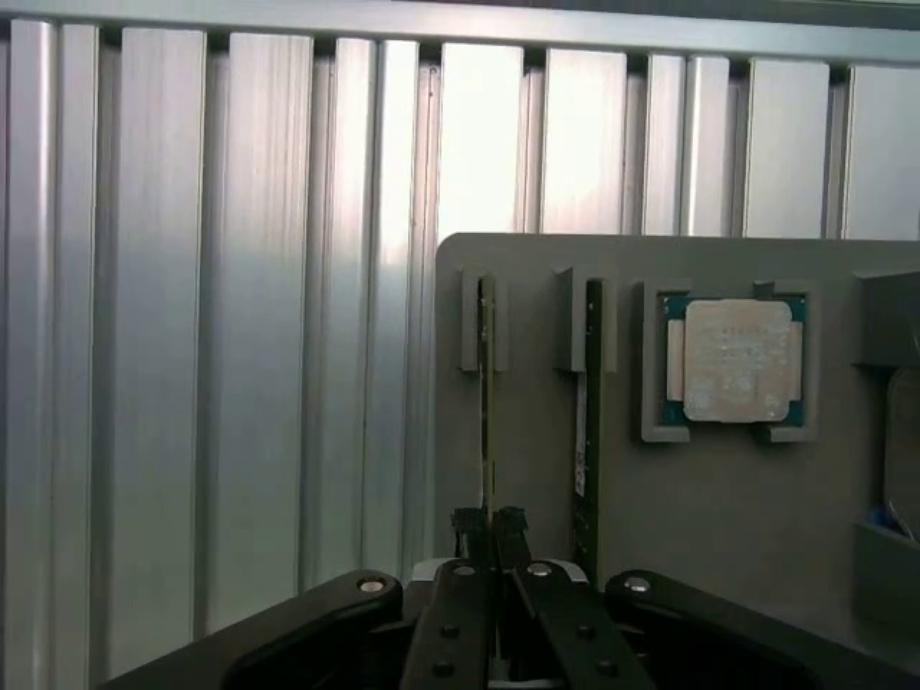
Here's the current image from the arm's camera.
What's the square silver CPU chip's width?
3.9 cm.
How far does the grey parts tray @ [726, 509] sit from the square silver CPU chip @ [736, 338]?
6.6 cm.
